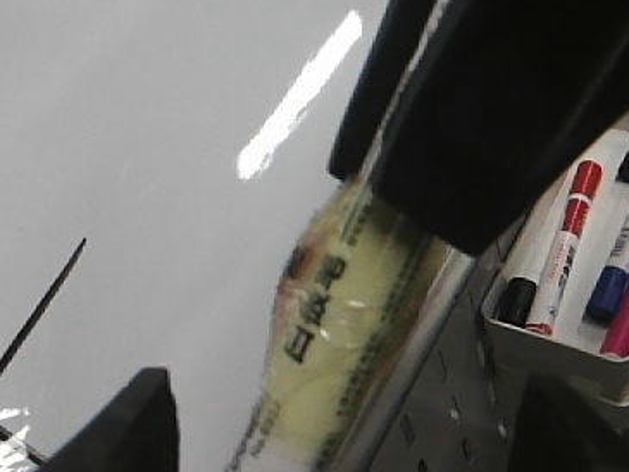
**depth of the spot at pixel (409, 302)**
5.6 inches

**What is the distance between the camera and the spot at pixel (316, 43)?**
12.8 inches

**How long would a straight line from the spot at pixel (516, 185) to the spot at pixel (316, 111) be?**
7.4 inches

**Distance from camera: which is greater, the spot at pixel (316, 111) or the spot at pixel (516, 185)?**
The spot at pixel (316, 111)

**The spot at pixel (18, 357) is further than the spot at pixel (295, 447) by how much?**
3.8 inches

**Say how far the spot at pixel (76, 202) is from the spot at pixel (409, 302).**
5.9 inches

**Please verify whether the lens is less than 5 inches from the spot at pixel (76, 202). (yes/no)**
No

